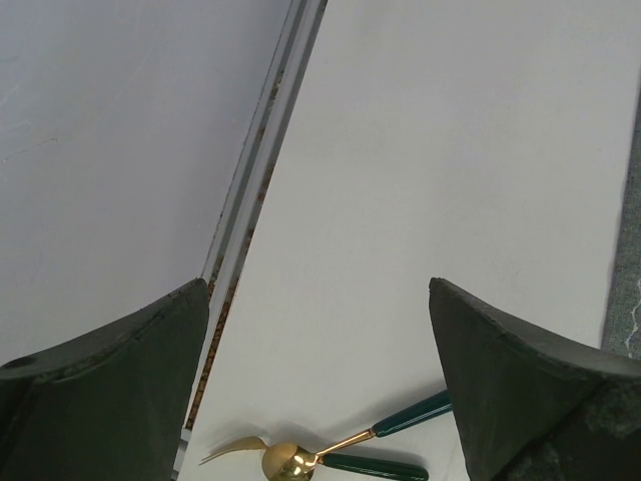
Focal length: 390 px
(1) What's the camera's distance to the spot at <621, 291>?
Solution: About 11.7in.
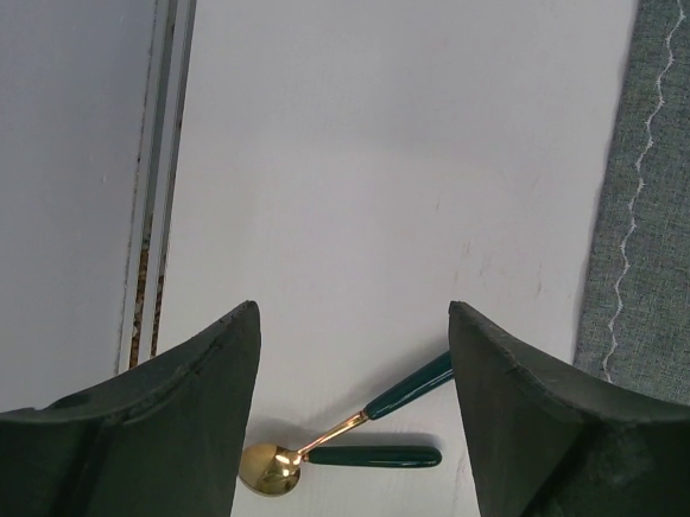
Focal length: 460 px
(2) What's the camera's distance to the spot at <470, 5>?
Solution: About 10.7in.
